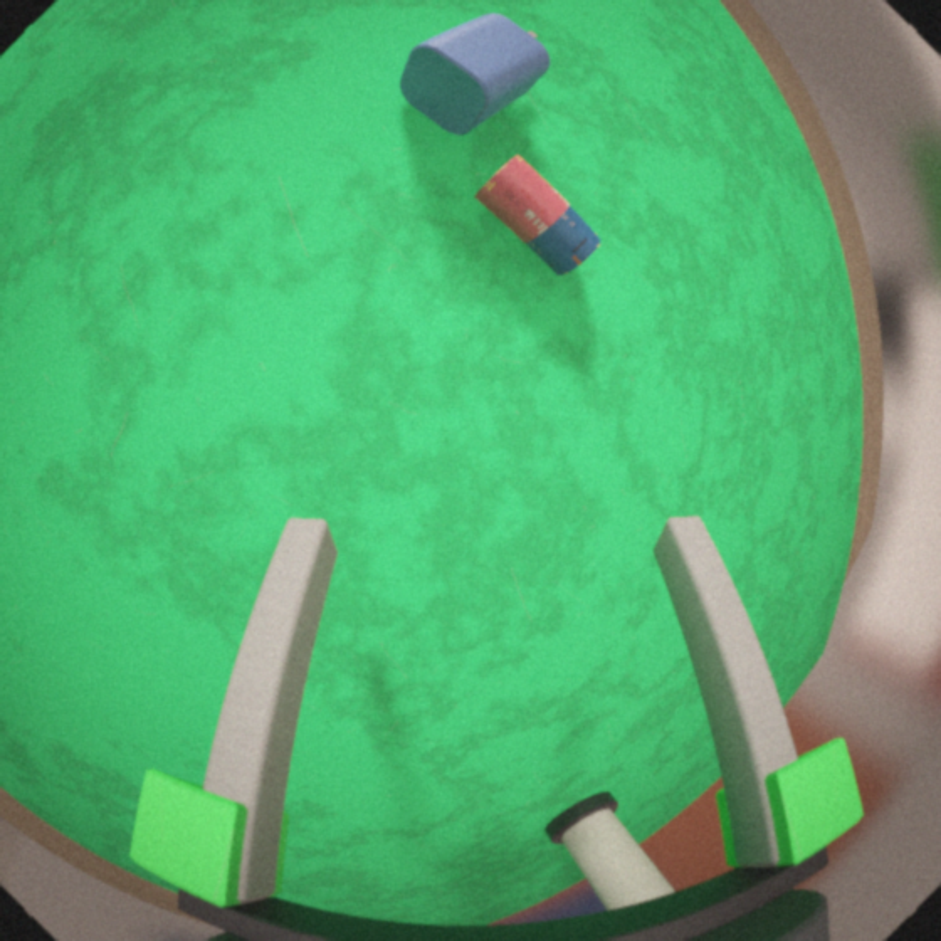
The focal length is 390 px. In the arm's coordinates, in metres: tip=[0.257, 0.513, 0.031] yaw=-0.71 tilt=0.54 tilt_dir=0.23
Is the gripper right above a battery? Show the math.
Battery: at (538, 215)
Going straight down, the gripper lands at: (445, 484)
Offset right in the image: about 0.030 m
Offset up in the image: about 0.110 m
Image right, in the arm's axes = (cos(yaw), sin(yaw)) = (cos(-0.71), sin(-0.71)) = (0.758, -0.652)
Image up, in the arm's axes = (-sin(yaw), cos(yaw)) = (0.652, 0.758)
Move = offset right * image right + offset up * image up = 0.030 * (0.758, -0.652) + 0.110 * (0.652, 0.758) = (0.094, 0.064) m
Target = tip + move = (0.257, 0.513) + (0.094, 0.064) = (0.351, 0.577) m
Distance to move = sqrt(0.094^2 + 0.064^2) = 0.114 m
Lined up (within 0.02 m)? 0.114 >= 0.02, so no
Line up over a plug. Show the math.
Plug: at (473, 71)
Going straight down, the gripper lands at: (445, 484)
Offset right in the image: about -0.003 m
Offset up in the image: about 0.163 m
Image right, in the arm's axes = (cos(yaw), sin(yaw)) = (cos(-0.71), sin(-0.71)) = (0.758, -0.652)
Image up, in the arm's axes = (-sin(yaw), cos(yaw)) = (0.652, 0.758)
Move = offset right * image right + offset up * image up = -0.003 * (0.758, -0.652) + 0.163 * (0.652, 0.758) = (0.104, 0.126) m
Target = tip + move = (0.257, 0.513) + (0.104, 0.126) = (0.361, 0.639) m
Distance to move = sqrt(0.104^2 + 0.126^2) = 0.163 m
Lined up to begin with (within 0.02 m)? 0.163 >= 0.02, so no
